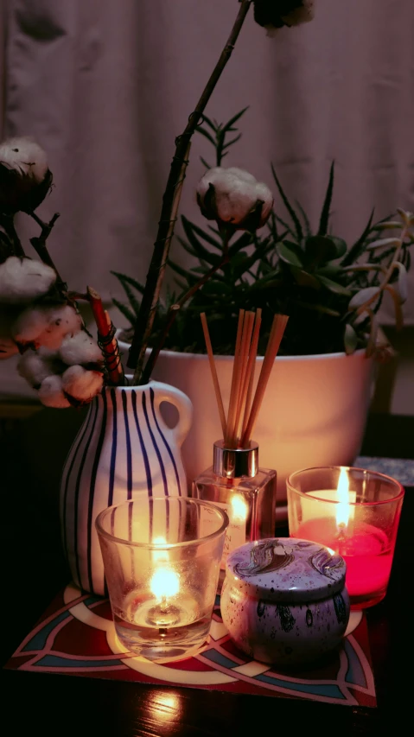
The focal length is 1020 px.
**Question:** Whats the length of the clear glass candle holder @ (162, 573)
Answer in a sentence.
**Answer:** The longest side of the clear glass candle holder @ (162, 573) is approximately 9.1 cm.

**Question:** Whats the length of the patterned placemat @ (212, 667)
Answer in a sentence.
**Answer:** The longest side of the patterned placemat @ (212, 667) is approximately 19.1 cm.

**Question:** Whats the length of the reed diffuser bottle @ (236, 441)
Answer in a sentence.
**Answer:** The longest side of the reed diffuser bottle @ (236, 441) is approximately 17.5 cm.

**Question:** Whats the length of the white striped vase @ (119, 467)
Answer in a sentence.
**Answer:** The longest side of the white striped vase @ (119, 467) is approximately 13.1 cm.

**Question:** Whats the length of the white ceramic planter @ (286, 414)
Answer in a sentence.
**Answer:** The longest side of the white ceramic planter @ (286, 414) is approximately 17.3 cm.

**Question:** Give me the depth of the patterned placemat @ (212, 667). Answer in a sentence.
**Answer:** From the lens, the patterned placemat @ (212, 667) is about 55.4 cm away.

